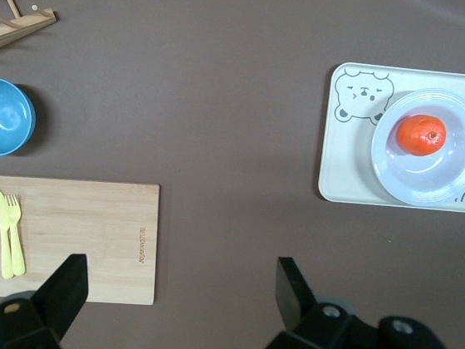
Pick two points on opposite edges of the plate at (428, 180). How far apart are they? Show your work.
Actual size ≈ 22.2 cm
Opposite edges: (418, 90), (418, 205)
Size in the image = 205 − 90 = 115 px
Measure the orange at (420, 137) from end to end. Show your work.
Actual size ≈ 7.4 cm
Opposite edges: (420, 115), (420, 155)
Size in the image = 155 − 115 = 40 px
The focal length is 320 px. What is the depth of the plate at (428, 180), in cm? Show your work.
Distance from the camera = focal length × actual size / size in the image = 320 × 22.2 / 115 = 61.8 cm
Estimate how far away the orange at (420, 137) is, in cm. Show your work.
Distance from the camera = focal length × actual size / size in the image = 320 × 7.4 / 40 = 59.2 cm
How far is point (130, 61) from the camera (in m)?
0.60
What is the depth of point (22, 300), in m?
0.11
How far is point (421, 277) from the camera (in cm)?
64.4
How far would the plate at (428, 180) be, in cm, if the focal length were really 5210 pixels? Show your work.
Distance from the camera = focal length × actual size / size in the image = 5210 × 22.2 / 115 = 1005.8 cm
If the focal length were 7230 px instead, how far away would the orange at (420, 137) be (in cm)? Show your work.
Distance from the camera = focal length × actual size / size in the image = 7230 × 7.4 / 40 = 1337.5 cm
